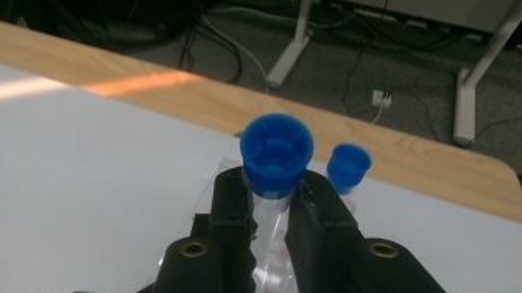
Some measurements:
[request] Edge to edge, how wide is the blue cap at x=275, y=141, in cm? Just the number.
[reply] 1.3
